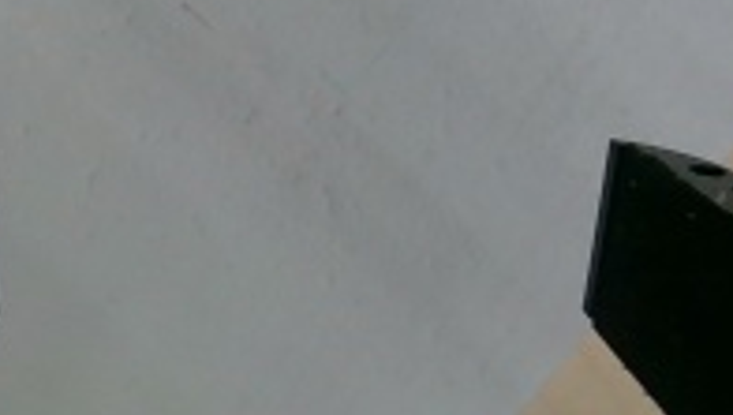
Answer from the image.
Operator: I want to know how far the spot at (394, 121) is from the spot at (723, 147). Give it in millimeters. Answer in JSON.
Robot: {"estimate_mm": 120}
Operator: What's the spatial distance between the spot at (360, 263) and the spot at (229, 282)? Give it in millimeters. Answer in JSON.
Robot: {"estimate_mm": 47}
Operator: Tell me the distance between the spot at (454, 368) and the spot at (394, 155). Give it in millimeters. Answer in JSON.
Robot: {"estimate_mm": 79}
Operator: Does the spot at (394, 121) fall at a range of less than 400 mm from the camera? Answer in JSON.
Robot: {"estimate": true}
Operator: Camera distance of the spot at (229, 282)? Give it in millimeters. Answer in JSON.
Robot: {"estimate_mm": 286}
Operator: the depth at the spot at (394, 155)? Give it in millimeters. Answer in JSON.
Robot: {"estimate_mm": 295}
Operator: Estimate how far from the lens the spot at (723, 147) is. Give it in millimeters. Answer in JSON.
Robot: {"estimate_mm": 321}
